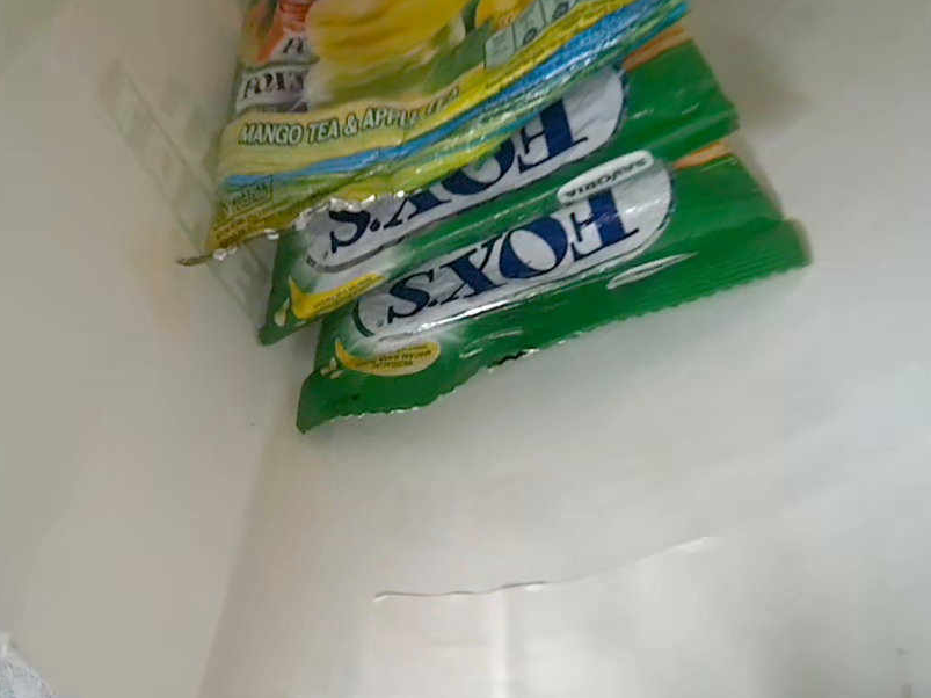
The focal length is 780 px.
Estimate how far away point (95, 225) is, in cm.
18.4
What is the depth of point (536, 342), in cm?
20.8
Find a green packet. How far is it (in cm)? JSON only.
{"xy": [679, 232], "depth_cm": 19.5}
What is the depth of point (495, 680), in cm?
17.2
